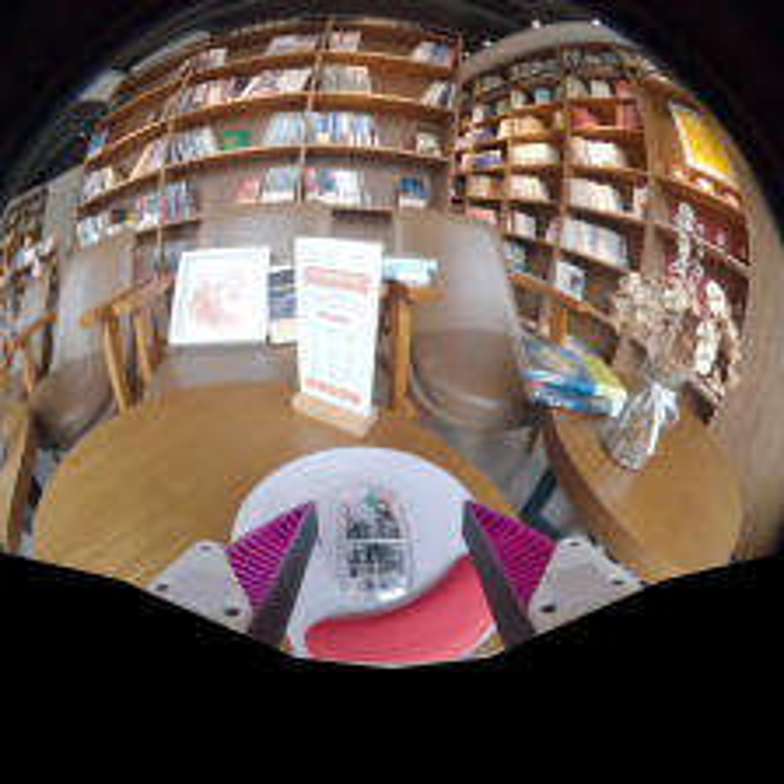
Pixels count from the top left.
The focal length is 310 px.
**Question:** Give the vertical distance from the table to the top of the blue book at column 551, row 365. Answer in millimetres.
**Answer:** 53 millimetres.

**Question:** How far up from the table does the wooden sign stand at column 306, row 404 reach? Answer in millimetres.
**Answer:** 20 millimetres.

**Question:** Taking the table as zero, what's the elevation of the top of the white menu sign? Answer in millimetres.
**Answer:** 211 millimetres.

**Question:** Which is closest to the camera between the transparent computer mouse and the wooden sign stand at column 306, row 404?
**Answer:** The transparent computer mouse.

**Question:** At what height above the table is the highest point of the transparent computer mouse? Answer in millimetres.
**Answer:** 26 millimetres.

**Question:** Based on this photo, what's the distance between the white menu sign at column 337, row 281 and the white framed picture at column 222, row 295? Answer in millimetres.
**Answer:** 649 millimetres.

